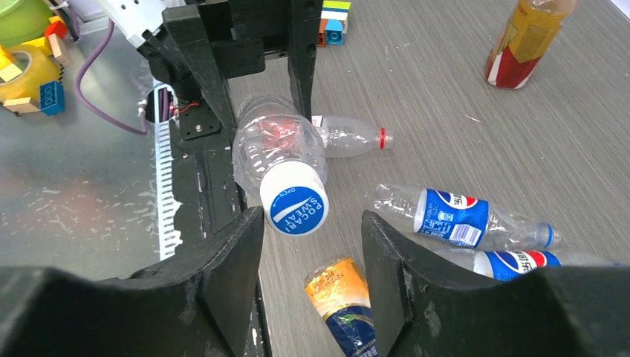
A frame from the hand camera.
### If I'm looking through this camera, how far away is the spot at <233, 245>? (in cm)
About 9.6 centimetres from the camera.

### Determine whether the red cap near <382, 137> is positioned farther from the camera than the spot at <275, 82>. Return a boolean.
false

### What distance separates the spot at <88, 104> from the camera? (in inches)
Maybe 23.2 inches.

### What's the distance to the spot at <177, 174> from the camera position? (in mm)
516 millimetres, roughly.

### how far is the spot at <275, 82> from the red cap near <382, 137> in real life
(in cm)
They're about 23.9 centimetres apart.

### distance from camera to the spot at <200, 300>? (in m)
It's about 0.068 metres away.

